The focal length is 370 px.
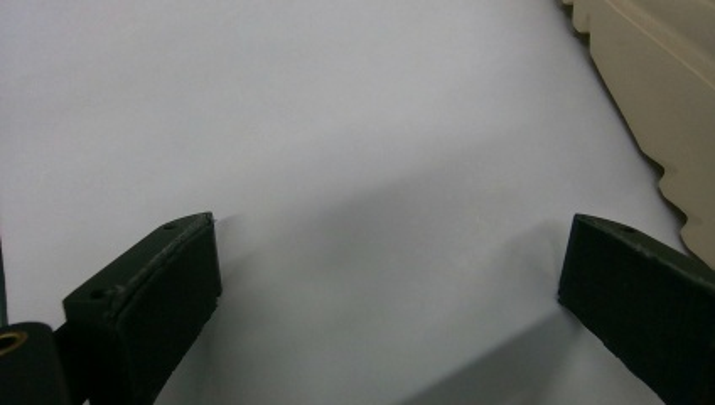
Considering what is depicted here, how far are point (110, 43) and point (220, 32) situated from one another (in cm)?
4.5

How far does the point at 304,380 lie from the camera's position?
9.5cm

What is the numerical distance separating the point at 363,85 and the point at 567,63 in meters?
0.08

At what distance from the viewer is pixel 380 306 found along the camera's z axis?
10.2 cm

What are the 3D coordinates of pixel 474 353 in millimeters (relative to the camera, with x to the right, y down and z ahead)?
(31, 40, 96)

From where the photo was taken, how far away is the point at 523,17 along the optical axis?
0.481ft

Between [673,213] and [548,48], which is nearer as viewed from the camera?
[673,213]

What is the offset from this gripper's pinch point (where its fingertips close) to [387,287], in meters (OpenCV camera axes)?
(-0.001, 0.017, -0.010)

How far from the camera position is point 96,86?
0.14m

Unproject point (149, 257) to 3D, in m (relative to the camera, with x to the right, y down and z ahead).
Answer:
(-0.039, 0.010, 0.067)

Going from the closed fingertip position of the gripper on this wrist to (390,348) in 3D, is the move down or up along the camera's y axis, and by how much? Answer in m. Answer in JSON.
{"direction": "down", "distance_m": 0.031}

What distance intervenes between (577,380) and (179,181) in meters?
0.12

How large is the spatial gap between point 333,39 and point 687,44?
108 mm

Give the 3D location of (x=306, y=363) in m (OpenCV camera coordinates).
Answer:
(-0.014, 0.042, 0.096)

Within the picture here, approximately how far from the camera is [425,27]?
0.475 ft

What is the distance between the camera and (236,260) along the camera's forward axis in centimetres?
9.8

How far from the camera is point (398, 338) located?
0.322 feet

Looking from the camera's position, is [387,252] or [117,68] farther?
[117,68]

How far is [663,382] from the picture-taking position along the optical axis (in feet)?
0.22

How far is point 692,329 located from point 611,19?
0.300 feet

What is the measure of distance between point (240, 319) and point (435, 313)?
51 millimetres

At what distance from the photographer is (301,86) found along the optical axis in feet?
0.44

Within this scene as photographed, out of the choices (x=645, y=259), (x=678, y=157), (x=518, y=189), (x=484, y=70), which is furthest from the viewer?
(x=484, y=70)

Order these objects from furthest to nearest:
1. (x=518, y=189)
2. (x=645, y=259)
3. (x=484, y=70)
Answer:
(x=484, y=70) > (x=518, y=189) > (x=645, y=259)

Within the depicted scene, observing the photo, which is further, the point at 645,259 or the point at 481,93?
the point at 481,93

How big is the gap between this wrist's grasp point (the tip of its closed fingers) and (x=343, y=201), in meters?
0.02

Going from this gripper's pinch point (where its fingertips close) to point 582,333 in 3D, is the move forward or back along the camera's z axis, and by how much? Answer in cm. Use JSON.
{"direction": "back", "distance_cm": 2.9}
